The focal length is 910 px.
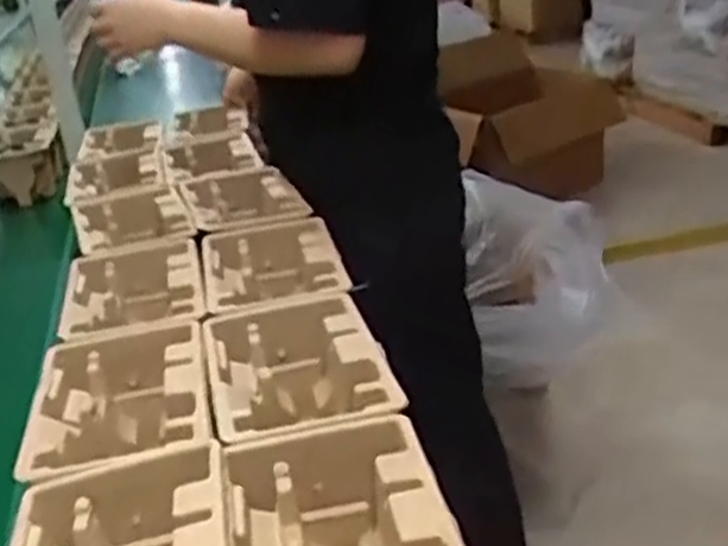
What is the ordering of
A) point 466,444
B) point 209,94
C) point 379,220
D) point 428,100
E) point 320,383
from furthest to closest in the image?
1. point 209,94
2. point 466,444
3. point 379,220
4. point 428,100
5. point 320,383

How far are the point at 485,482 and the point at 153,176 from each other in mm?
845

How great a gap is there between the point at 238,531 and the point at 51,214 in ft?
3.687

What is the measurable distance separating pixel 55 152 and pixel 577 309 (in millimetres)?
991

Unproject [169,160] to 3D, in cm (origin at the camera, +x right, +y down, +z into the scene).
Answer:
(-28.8, -16.6, 133.3)

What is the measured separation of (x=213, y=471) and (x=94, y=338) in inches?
11.03

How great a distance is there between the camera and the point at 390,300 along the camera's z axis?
4.524 ft

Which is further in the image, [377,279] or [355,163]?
[377,279]

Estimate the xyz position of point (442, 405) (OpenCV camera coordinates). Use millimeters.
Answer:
(135, 228, 1560)

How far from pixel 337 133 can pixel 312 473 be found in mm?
507

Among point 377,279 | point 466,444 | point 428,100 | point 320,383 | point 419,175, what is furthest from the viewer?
point 466,444

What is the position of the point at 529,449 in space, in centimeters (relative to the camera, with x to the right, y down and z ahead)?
(30.3, 32.4, 167.2)

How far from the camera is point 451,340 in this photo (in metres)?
1.446

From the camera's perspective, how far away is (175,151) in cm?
134.9

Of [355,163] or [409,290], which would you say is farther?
[409,290]

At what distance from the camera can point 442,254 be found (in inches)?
49.55

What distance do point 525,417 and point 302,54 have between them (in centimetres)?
90.0

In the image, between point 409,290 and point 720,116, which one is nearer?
point 409,290

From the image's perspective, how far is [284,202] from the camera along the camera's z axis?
113.6 centimetres

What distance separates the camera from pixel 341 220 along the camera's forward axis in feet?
4.154

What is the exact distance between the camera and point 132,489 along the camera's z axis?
0.654 meters

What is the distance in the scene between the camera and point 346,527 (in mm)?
660

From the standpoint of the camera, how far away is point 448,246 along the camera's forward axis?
4.081 feet
